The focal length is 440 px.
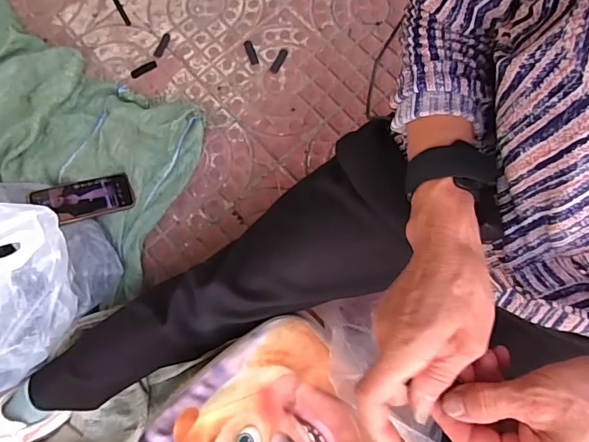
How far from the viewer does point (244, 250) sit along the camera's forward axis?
0.522 meters

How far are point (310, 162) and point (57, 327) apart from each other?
0.500m

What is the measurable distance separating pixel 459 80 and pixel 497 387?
0.200 metres

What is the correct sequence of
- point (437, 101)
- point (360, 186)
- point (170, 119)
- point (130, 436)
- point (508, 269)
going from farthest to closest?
point (170, 119) > point (130, 436) > point (360, 186) > point (508, 269) > point (437, 101)

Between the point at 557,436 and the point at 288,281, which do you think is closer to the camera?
the point at 557,436

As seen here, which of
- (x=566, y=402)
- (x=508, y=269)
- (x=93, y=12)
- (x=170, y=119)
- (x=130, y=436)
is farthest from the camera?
(x=93, y=12)

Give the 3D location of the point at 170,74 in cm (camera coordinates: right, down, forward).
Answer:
(-25.6, -30.4, 89.4)

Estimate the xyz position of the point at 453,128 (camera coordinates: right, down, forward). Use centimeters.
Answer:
(11.1, -6.5, 30.1)

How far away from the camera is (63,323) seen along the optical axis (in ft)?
2.332

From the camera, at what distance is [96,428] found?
77.6 centimetres

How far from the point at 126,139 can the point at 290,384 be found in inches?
22.24

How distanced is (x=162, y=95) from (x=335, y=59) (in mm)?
364

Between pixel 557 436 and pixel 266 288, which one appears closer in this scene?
pixel 557 436

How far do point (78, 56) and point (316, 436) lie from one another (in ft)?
2.650

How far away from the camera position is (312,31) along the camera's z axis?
0.900 metres

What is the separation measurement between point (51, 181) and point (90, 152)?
0.087 metres

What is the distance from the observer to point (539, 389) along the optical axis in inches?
10.17

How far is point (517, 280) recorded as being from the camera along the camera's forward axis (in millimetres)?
349

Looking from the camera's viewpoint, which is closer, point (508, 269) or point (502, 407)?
point (502, 407)

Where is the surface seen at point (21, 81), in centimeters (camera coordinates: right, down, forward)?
(-55.1, -28.4, 88.0)

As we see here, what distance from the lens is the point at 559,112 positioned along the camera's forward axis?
210mm

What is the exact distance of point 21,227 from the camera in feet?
2.119

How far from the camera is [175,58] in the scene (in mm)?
897
